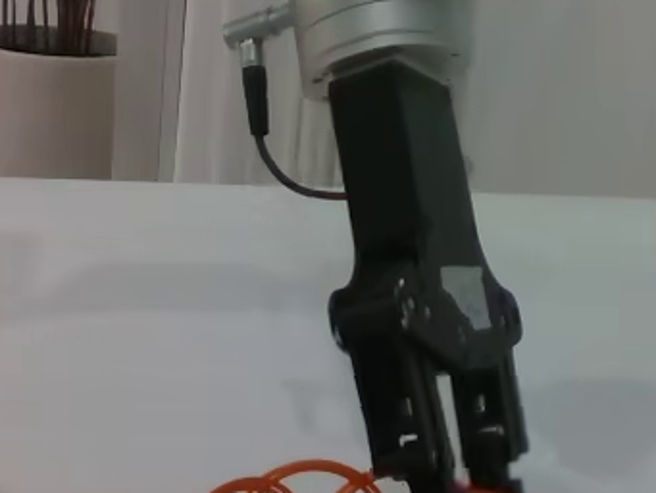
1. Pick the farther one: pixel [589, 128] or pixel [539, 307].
pixel [589, 128]
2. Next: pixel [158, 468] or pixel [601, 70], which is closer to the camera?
pixel [158, 468]
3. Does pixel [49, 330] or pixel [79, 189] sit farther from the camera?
pixel [79, 189]
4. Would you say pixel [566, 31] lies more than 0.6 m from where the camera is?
yes
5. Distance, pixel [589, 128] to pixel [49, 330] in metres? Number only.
0.832
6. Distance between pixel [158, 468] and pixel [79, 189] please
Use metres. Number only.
0.350
